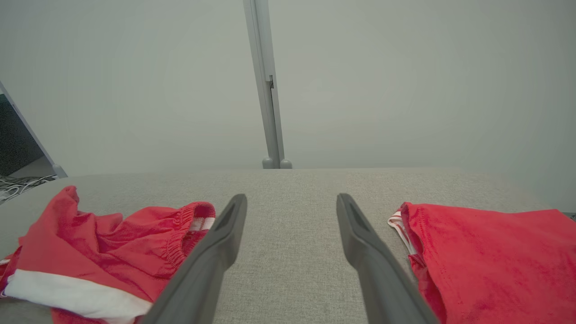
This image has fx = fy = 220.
**What is the distance between the camera and the point at (156, 55)?**
25.6 inches

**Estimate the true distance between the point at (451, 174) and the point at (507, 92).**
14.8 inches

**Depth estimate for the point at (375, 53), please.**
21.7 inches

